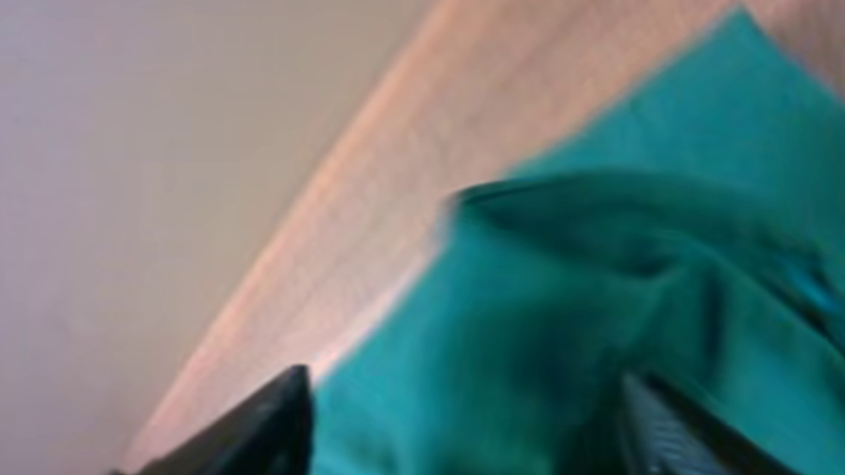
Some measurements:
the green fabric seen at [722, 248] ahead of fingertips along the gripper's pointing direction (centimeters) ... 6.9
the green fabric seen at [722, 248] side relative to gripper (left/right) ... right
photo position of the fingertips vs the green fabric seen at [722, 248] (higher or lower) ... lower
